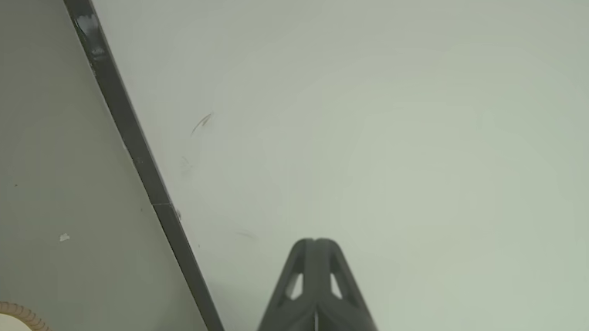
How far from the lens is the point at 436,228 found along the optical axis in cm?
73.8

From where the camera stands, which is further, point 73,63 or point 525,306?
point 525,306

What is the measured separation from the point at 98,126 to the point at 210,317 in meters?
0.532

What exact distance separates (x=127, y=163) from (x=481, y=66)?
662 millimetres

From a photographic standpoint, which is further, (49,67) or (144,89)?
(144,89)

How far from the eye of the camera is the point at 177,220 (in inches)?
32.45

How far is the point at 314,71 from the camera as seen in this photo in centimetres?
65.2

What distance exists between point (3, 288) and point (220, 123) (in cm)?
40.6

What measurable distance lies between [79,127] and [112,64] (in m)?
0.129

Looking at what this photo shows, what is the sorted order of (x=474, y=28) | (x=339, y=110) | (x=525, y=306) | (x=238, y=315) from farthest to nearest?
(x=238, y=315) → (x=525, y=306) → (x=339, y=110) → (x=474, y=28)

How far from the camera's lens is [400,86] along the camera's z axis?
0.640 meters

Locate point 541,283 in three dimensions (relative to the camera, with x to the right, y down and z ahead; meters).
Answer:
(0.520, 0.248, 0.741)

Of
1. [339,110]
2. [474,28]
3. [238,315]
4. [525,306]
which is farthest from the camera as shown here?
[238,315]

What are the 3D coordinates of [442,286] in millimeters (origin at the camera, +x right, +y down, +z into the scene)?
(323, 265, 790)

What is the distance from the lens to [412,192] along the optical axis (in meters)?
0.716

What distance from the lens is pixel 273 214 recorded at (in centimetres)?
78.5

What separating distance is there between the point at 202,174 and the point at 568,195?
69.8 centimetres

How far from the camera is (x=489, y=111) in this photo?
630mm

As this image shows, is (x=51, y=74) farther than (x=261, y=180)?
No

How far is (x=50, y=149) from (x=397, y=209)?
0.597 m

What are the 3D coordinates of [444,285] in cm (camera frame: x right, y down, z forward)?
(32.5, 26.1, 78.7)

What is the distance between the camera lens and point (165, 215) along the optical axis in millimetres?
820

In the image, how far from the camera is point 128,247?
0.724 meters
